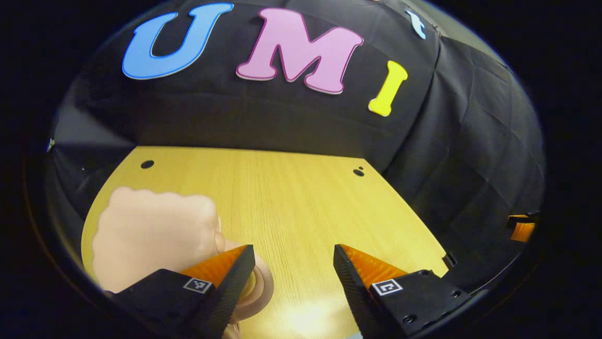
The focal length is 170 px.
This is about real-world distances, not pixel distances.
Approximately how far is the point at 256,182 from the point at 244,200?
9.1 cm

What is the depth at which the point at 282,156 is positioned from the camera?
673mm

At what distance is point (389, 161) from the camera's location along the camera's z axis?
0.912 m

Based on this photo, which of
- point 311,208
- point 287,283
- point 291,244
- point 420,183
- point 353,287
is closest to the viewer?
point 353,287

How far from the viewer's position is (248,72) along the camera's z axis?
0.374 metres

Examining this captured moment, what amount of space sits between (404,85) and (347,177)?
53.4cm

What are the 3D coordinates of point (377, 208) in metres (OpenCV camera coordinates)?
(0.284, 0.162, 0.571)

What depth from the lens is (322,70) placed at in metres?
0.426

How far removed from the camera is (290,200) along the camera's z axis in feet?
1.668

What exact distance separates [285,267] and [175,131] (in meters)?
0.568

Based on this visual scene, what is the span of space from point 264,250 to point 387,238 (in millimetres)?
375

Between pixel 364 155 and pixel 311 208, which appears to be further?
pixel 364 155

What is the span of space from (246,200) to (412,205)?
3.301ft

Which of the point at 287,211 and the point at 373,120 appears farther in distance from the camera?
the point at 373,120

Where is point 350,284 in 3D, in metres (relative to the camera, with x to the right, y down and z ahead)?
(0.031, 0.082, 0.079)

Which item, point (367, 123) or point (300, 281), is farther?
point (367, 123)

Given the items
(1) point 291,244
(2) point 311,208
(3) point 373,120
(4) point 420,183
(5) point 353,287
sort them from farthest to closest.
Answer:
1. (4) point 420,183
2. (3) point 373,120
3. (2) point 311,208
4. (1) point 291,244
5. (5) point 353,287

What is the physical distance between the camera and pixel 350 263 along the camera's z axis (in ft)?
0.320

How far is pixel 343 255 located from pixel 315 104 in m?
0.519

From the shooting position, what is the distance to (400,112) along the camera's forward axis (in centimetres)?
64.3

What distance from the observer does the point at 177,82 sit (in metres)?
0.311

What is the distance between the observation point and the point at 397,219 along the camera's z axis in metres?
0.541

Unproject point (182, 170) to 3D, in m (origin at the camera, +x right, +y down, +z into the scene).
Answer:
(-0.401, -0.001, 0.471)
